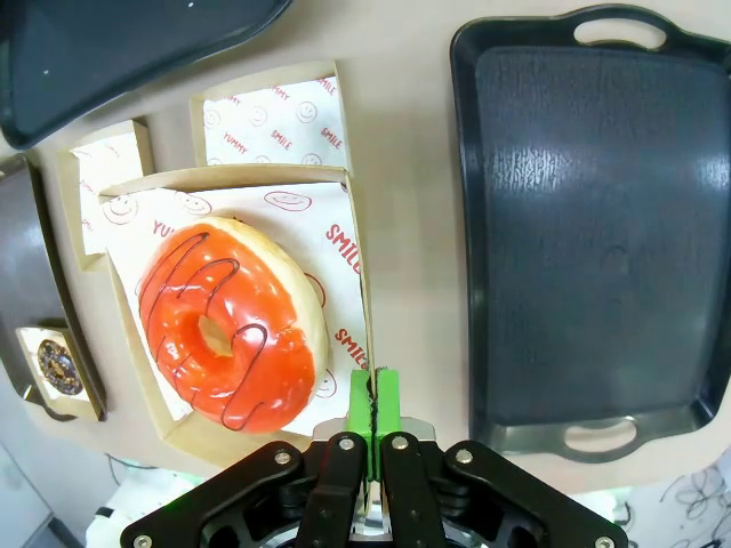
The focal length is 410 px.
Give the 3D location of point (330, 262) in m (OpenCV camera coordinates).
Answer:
(-0.014, -0.008, 0.147)

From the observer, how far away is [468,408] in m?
0.370

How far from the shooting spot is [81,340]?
18.02 inches

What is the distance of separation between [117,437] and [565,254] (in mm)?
655

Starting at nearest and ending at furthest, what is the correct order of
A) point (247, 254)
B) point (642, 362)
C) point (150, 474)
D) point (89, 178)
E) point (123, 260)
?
point (247, 254), point (123, 260), point (642, 362), point (89, 178), point (150, 474)

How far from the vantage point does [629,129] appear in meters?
0.273

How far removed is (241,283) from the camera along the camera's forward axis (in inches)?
5.30

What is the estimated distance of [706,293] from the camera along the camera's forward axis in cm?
30.5

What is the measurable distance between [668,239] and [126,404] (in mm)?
668

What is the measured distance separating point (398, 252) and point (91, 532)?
0.767 metres

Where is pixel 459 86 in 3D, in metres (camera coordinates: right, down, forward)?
(0.065, -0.144, 0.275)

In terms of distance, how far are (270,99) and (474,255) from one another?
0.693 feet

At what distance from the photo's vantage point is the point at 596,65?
0.859 feet

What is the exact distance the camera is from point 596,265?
0.318m

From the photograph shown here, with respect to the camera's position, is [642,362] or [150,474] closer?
[642,362]

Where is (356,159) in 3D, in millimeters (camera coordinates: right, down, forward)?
(-11, -101, 327)

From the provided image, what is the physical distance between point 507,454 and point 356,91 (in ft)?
1.194

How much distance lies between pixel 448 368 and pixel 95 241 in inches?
15.97

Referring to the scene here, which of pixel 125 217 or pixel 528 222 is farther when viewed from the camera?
pixel 528 222

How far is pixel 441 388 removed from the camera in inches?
15.28

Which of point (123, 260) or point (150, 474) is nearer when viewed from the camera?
point (123, 260)

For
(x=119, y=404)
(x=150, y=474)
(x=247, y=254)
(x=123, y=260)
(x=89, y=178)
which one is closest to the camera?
(x=247, y=254)

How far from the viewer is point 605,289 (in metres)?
0.323
